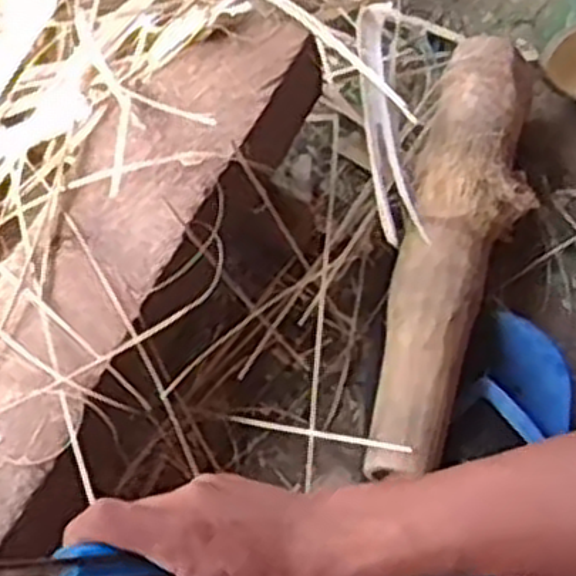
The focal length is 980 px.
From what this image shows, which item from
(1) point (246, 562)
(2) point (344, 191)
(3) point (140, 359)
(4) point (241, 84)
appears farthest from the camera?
(2) point (344, 191)

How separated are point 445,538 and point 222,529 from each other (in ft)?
0.359

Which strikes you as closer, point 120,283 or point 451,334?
point 120,283

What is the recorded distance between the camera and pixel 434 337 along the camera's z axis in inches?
31.62

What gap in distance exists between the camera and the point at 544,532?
45.5 cm

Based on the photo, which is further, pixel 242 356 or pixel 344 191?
pixel 344 191

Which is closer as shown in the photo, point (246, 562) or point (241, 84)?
point (246, 562)

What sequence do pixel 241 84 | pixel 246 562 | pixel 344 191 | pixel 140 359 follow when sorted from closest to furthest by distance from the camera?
1. pixel 246 562
2. pixel 140 359
3. pixel 241 84
4. pixel 344 191

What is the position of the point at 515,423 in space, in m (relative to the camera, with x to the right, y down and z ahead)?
(0.194, 0.115, 0.823)

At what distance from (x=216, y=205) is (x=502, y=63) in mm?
349

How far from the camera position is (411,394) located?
0.794 metres

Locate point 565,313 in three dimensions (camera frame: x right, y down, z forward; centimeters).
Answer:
(26.4, 2.5, 92.7)

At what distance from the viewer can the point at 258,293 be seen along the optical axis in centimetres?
89.4

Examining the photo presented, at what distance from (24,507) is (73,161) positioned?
0.258 metres

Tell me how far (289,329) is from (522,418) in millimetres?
212

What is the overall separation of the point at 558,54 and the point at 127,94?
1.500 ft

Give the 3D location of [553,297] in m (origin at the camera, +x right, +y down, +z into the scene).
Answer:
(0.253, 0.010, 0.931)

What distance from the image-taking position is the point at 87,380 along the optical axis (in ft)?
2.279

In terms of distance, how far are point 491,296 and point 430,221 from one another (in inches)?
4.08

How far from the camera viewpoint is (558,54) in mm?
982

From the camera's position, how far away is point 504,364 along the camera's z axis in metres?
0.865

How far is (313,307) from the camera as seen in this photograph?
0.835 metres

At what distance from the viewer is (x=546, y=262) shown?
94.3cm
